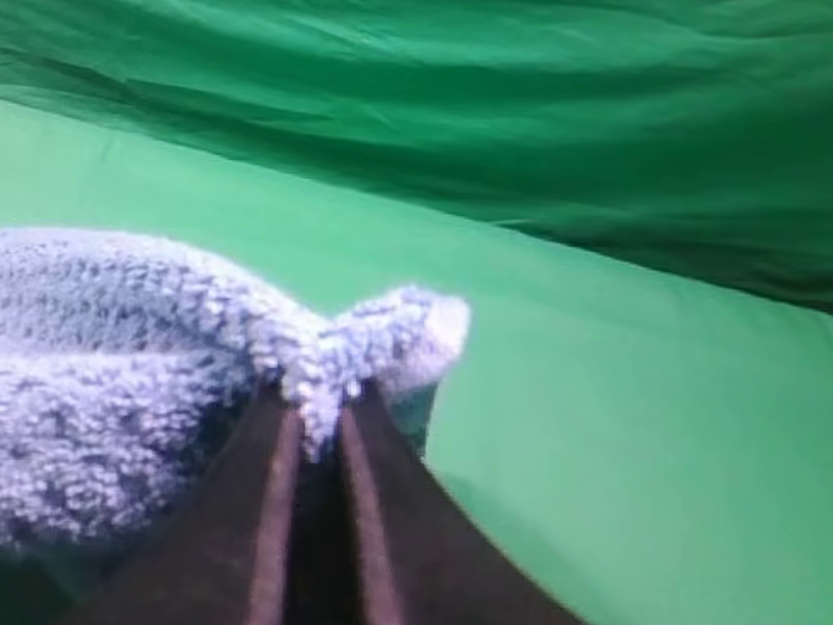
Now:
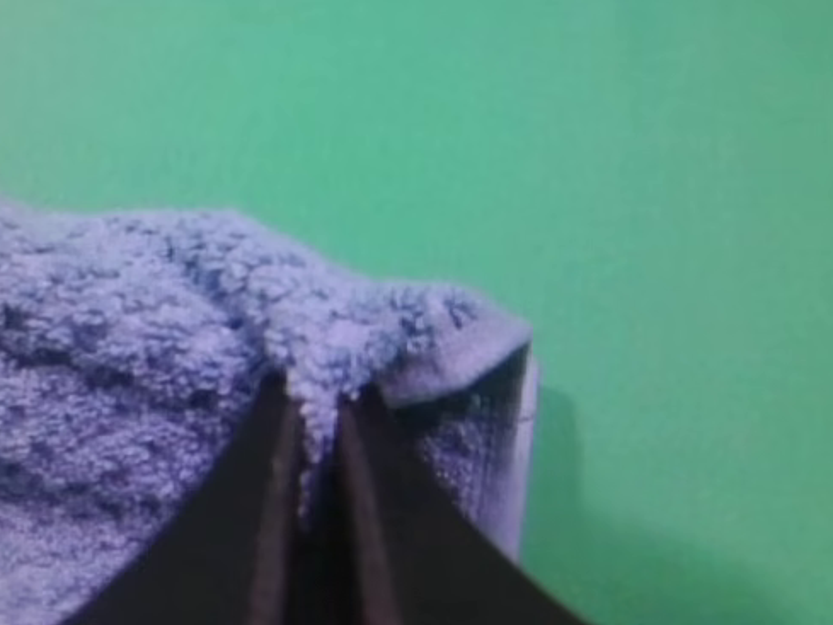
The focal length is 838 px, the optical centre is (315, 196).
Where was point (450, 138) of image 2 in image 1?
out of view
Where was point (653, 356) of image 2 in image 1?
out of view
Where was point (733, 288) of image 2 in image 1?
out of view
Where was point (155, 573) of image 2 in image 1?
on the gripper
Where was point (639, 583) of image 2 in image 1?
out of view
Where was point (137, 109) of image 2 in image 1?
out of view
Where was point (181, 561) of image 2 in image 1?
on the gripper
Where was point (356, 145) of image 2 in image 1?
out of view
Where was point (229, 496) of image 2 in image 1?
on the gripper
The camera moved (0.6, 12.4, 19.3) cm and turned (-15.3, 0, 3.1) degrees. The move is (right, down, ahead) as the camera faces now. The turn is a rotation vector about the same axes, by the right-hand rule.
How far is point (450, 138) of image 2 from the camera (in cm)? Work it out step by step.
In image 1: out of view, so can't triangulate
Depth ~ 21.2 cm
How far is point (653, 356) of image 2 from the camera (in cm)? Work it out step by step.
In image 1: out of view, so can't triangulate
Depth ~ 19.5 cm
